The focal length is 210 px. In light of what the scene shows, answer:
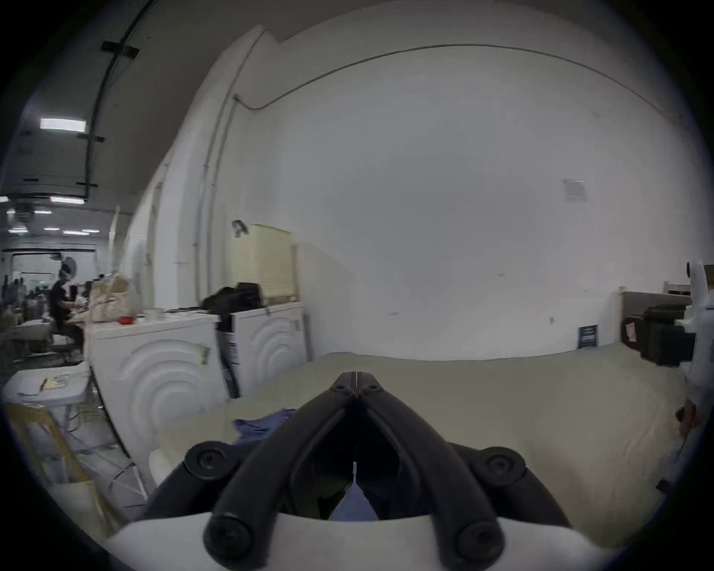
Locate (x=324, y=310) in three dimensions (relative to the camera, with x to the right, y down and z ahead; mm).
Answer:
(-228, 170, 1432)

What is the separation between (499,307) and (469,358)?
0.343 m

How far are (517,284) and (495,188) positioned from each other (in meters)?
0.573

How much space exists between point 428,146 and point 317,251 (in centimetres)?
104.0

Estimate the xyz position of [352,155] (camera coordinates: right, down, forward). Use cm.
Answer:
(-3.4, -92.4, 130.6)

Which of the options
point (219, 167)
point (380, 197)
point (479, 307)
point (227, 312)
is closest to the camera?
point (227, 312)

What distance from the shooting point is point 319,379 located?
36.13 inches

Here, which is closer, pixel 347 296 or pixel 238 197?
pixel 347 296

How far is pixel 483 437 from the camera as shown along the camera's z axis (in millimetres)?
409

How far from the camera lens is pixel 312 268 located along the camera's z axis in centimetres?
145.5

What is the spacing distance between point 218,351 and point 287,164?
1.527 metres

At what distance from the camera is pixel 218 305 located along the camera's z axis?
34.18 inches

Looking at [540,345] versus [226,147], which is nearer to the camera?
[540,345]

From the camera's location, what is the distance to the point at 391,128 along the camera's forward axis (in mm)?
1191

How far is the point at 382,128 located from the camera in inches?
47.76

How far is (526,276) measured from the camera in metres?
0.938

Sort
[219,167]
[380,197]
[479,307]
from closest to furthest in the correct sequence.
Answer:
[479,307] < [380,197] < [219,167]

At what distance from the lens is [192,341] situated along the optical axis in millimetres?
644

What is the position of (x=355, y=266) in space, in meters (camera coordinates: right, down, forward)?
(-0.014, -0.126, 1.332)

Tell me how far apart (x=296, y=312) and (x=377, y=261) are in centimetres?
60.2

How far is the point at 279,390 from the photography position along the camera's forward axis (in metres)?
0.791

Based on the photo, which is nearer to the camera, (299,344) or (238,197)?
(299,344)

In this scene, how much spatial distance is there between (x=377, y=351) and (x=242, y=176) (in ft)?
6.819
